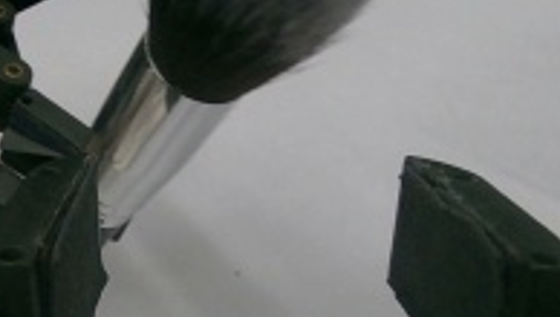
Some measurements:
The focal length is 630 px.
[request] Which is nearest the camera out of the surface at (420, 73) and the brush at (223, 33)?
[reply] the brush at (223, 33)
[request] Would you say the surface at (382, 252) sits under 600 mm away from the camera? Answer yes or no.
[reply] yes
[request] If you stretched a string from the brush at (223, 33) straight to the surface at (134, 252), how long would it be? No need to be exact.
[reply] about 191 mm
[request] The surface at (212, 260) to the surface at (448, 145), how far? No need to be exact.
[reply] about 113 mm
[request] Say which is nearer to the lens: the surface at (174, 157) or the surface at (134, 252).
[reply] the surface at (174, 157)
